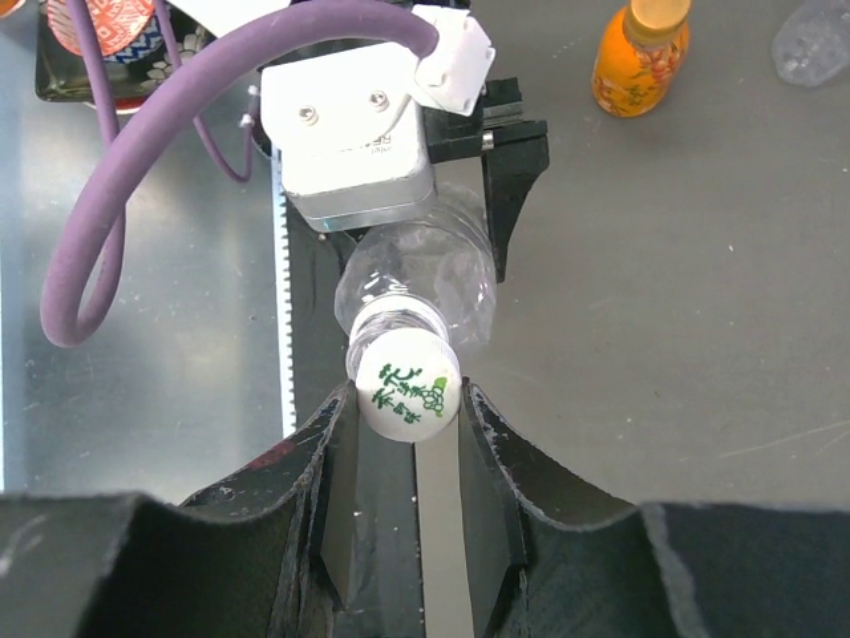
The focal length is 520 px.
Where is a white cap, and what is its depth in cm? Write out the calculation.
Location: (408, 375)
Opposite edges: (408, 328), (408, 441)
Size in the image = 441 - 328 = 113 px
True size ~ 3.1 cm
Depth = focal length * true size / size in the image = 520 * 3.1 / 113 = 14.3 cm
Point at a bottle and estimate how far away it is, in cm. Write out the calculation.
Location: (647, 36)
Opposite edges: (600, 44), (679, 65)
Size in the image = sqrt((679 - 600)**2 + (65 - 44)**2) = 82 px
True size ~ 6.1 cm
Depth = focal length * true size / size in the image = 520 * 6.1 / 82 = 38.7 cm
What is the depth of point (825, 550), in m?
0.03
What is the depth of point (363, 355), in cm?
14.4
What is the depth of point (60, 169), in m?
0.57
